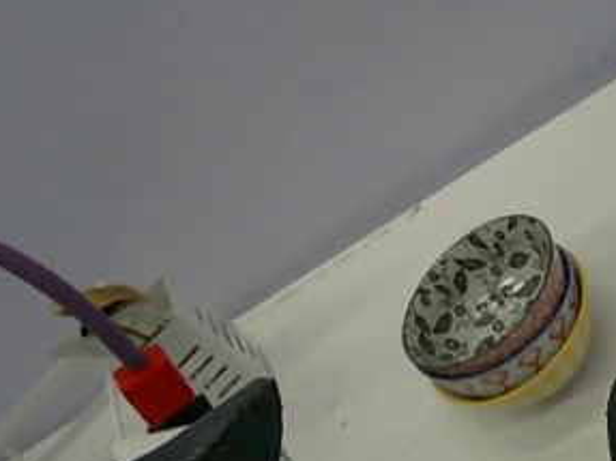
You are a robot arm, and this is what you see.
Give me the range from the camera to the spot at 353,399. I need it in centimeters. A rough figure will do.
approximately 66 cm

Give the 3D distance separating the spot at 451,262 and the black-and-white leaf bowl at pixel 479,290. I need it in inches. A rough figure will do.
approximately 1 in

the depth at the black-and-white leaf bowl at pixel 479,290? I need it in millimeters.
approximately 554 mm

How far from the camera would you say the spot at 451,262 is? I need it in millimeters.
approximately 556 mm

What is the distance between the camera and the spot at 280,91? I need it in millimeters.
approximately 739 mm

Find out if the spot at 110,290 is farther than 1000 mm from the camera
no

